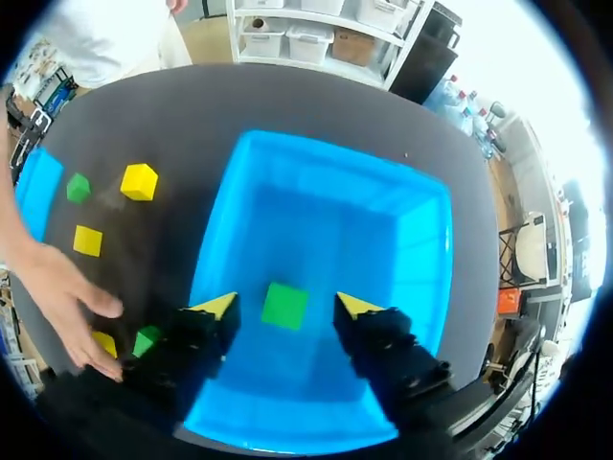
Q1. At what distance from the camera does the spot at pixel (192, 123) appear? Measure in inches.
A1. 8.3in

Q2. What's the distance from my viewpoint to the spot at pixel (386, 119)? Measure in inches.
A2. 9.3in

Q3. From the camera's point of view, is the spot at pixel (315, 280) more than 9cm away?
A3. Yes

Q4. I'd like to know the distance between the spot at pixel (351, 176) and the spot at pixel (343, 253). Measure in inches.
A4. 2.8in

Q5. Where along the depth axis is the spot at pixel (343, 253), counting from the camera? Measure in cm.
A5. 18.4cm

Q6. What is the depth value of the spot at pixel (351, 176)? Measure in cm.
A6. 15.6cm

